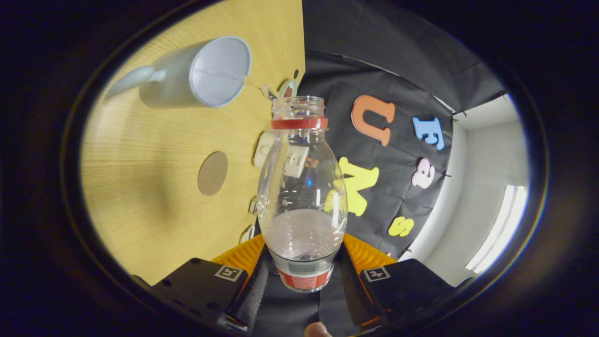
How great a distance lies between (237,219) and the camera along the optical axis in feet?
1.84

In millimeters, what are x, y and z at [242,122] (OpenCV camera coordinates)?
(-169, -162, 377)

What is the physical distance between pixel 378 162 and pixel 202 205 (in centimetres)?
89.9

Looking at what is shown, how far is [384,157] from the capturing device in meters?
0.85

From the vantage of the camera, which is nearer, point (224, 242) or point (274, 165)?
point (274, 165)

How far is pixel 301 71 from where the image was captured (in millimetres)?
639

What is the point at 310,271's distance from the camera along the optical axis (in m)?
0.10

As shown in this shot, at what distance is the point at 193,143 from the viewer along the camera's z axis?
23.0 cm

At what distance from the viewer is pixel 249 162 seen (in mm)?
510

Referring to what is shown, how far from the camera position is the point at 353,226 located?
917mm

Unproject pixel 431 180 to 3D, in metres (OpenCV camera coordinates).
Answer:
(1.026, 0.056, 0.925)

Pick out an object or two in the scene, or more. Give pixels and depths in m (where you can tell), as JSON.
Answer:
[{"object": "thin clear stream", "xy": [252, 84]}, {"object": "round brown coaster", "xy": [213, 173], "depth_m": 0.325}, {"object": "pale mug", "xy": [196, 72]}, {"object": "wooden counter", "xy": [140, 187]}, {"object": "clear plastic bottle", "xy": [301, 196]}]

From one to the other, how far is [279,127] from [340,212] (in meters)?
0.07

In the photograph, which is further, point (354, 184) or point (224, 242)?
point (354, 184)

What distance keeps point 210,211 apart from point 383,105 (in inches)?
42.43

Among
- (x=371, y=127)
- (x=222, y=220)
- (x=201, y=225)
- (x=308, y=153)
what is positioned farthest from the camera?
(x=371, y=127)

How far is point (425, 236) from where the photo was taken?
1.12m

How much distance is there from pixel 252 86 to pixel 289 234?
41.6cm
